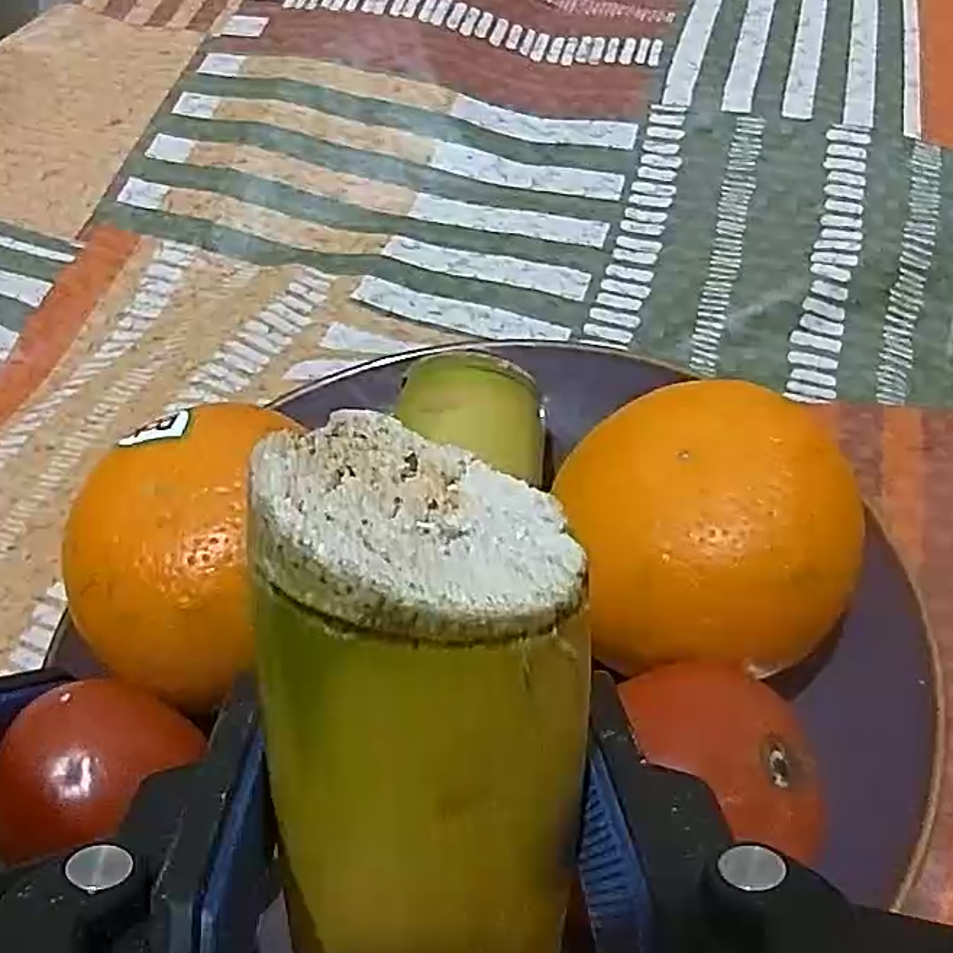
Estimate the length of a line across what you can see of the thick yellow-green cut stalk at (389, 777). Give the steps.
Actual size ≈ 3.3 cm
Opposite edges: (270, 785), (585, 764)
Size in the image = √((585 − 270)² + (785 − 764)²) = 316 px
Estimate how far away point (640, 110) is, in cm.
32.1
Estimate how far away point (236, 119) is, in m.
0.34
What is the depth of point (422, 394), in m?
0.20
